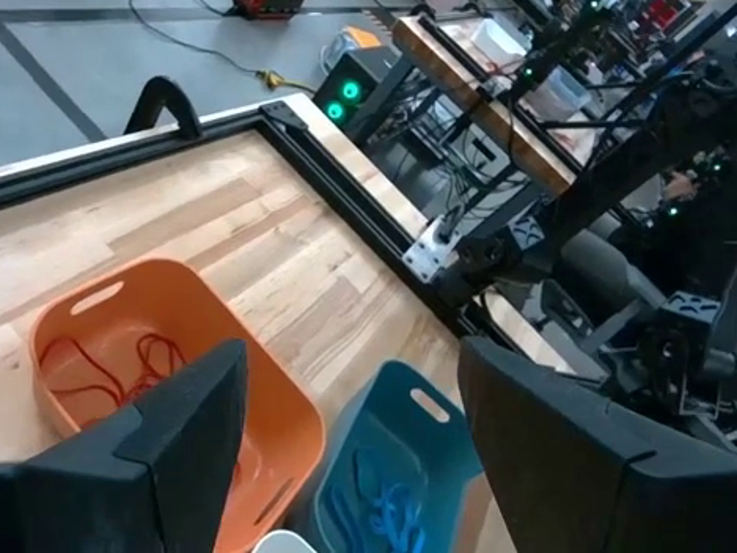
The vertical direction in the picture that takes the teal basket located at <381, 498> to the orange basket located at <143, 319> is up.
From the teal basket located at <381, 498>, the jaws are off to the left as seen in the photo.
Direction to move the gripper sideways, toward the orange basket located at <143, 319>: left.
